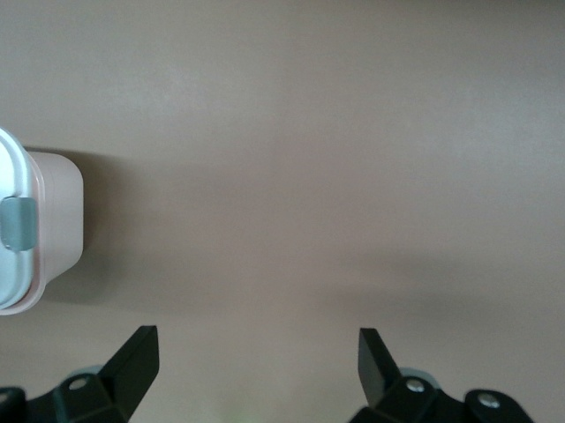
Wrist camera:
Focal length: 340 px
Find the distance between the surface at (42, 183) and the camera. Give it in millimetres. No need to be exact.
439 millimeters.
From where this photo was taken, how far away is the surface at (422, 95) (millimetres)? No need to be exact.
538 millimeters.
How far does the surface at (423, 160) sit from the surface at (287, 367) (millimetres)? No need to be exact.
432 millimeters.
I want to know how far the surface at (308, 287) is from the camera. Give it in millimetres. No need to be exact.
593 millimeters.
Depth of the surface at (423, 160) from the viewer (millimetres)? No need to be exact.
554 millimeters.
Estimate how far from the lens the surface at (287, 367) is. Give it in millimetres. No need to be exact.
618 millimeters.
